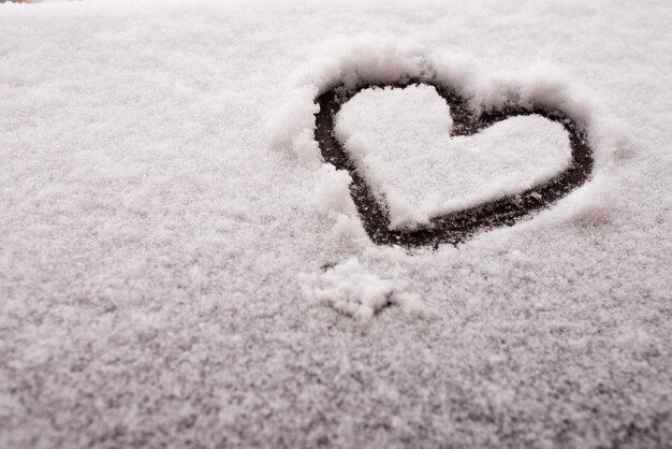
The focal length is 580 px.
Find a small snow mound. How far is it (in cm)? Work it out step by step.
Location: (358, 290)
Endpoints: (300, 280), (423, 304)
Apparent size = sqrt((423 - 300)**2 + (304 - 280)**2) = 125 px
Real size ~ 7.4 cm
Distance = focal length * real size / apparent size = 580 * 7.4 / 125 = 34.3 cm
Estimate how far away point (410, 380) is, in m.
0.316
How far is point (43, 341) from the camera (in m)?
0.319
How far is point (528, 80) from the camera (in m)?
0.460
